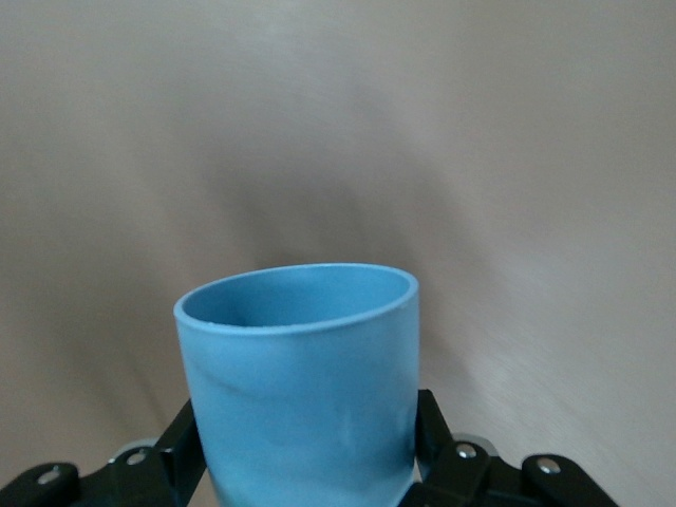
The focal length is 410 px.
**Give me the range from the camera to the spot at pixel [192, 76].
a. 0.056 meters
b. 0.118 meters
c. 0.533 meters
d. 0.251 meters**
d

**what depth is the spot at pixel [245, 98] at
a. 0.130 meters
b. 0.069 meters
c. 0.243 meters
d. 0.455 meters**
c

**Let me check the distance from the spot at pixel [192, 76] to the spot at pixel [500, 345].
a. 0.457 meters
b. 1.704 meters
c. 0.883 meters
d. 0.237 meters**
d

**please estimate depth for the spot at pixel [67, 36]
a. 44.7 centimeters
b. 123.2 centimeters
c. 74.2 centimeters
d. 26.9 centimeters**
d

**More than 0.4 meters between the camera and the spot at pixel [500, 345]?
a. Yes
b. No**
b

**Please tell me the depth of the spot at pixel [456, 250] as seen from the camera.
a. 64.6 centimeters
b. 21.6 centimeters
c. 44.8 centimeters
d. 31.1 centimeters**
b

